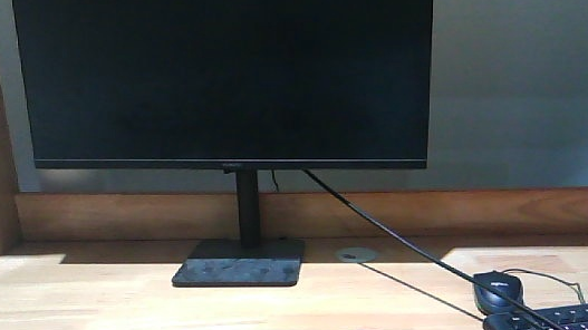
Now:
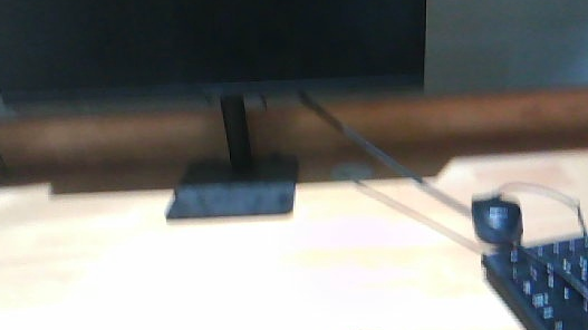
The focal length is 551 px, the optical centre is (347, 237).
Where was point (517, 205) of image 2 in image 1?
[517, 279]
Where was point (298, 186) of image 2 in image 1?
[304, 265]
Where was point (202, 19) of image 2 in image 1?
[228, 102]
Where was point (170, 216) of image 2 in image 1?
[177, 282]
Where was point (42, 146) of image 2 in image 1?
[62, 221]
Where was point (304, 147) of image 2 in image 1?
[311, 233]
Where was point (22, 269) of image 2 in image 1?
[26, 320]
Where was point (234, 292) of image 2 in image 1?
out of view
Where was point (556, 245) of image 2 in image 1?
[557, 309]
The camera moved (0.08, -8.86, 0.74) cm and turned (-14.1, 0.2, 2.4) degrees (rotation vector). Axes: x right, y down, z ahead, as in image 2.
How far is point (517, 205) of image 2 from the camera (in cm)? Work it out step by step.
In image 1: (517, 279)
Lens distortion: small
Without the rotation = (517, 279) rotated by (14.1, -0.2, -2.4) degrees = (516, 135)
Disparity in y = 135 − 205 = -70 px
Pixels from centre = 135 − 237 = -102 px
Depth = (focal length × move down − pixels from centre × move ahead) / disparity = (551 × (-8.86) − (-102) × 0.74) / (-70) = (-4881.86 − (-75.48)) / (-70) = -4806.38 / (-70) = 68.7 cm
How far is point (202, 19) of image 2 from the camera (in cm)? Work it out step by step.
In image 1: (228, 102)
Lens distortion: small
Without the rotation = (228, 102) rotated by (14.1, -0.2, -2.4) degrees = (205, -49)
Disparity in y = -49 − 19 = -68 px
Pixels from centre = -49 − 237 = -286 px
Depth = (focal length × move down − pixels from centre × move ahead) / disparity = (551 × (-8.86) − (-286) × 0.74) / (-68) = (-4881.86 − (-211.64)) / (-68) = -4670.22 / (-68) = 68.7 cm
